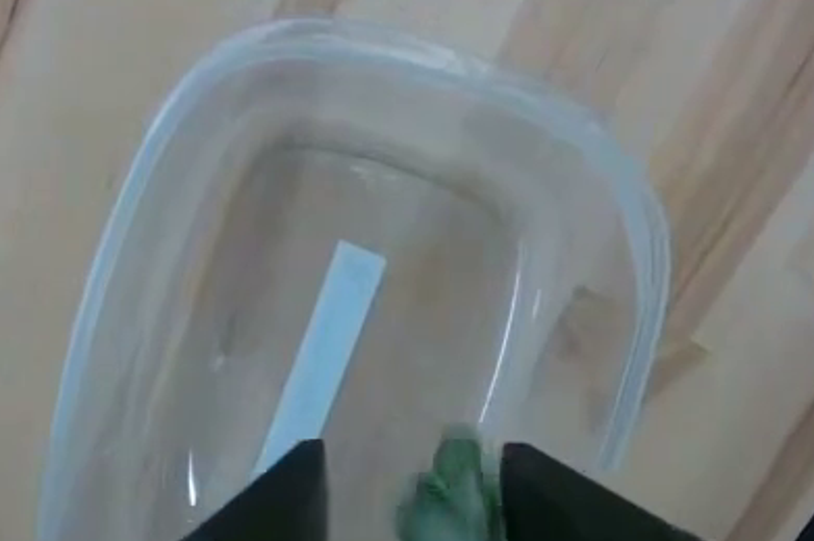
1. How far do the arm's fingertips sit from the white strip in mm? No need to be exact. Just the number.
72
